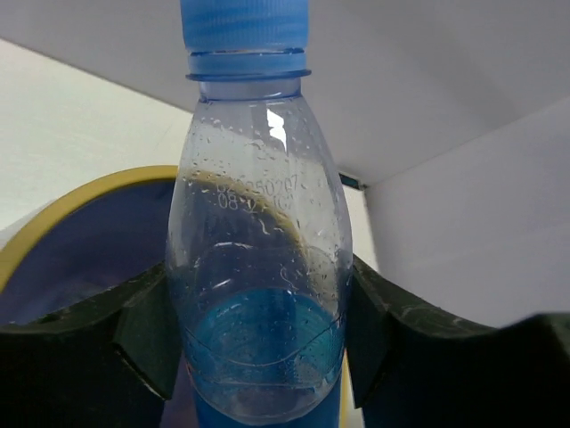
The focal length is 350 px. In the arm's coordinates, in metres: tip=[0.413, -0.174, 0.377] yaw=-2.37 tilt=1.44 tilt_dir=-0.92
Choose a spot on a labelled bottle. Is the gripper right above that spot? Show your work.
Labelled bottle: at (260, 242)
Spot straight below the gripper: (59, 350)
Offset right in the image ≈ -0.034 m (measured parallel to the ground, though from here the point appears right of the landing spot)
Offset up in the image ≈ -0.017 m (measured parallel to the ground, though from here the point appears above the landing spot)
Image right, in the arm's axes = (cos(yaw), sin(yaw)) = (cos(-2.37), sin(-2.37)) = (-0.717, -0.697)
Image up, in the arm's axes = (-sin(yaw), cos(yaw)) = (0.697, -0.717)
Move = offset right × image right + offset up × image up = -0.034 × (-0.717, -0.697) + (-0.017) × (0.697, -0.717) = (0.013, 0.036) m
New position = tip + move = (0.413, -0.174) + (0.013, 0.036) = (0.426, -0.138) m
Distance to move = √(0.013² + 0.036²) = 0.038 m
Lined up (within 0.02 m)? 0.038 ≥ 0.02, so no
